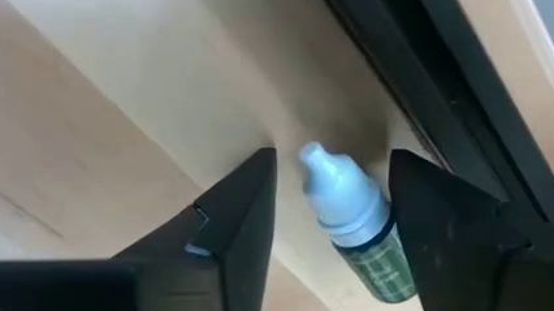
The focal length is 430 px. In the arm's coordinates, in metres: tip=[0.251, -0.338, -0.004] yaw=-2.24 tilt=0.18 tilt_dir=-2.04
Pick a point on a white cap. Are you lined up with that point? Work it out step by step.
White cap: at (345, 194)
Spot straight below the gripper: (342, 175)
Error right in the picture ≈ -0.002 m
Error up in the picture ≈ 0.000 m
Picture right, in the arm's axes = (cos(yaw), sin(yaw)) = (cos(-2.24), sin(-2.24)) = (-0.620, -0.784)
Picture up, in the arm's axes = (-sin(yaw), cos(yaw)) = (0.784, -0.620)
Move = error right * picture right + error up * picture up = -0.002 * (-0.620, -0.784) + 0.000 * (0.784, -0.620) = (0.001, 0.002) m
New position = tip + move = (0.251, -0.338) + (0.001, 0.002) = (0.252, -0.336) m
Length of the move = sqrt(0.001^2 + 0.002^2) = 0.002 m
Lined up (within 0.02 m)? 0.002 < 0.02, so yes
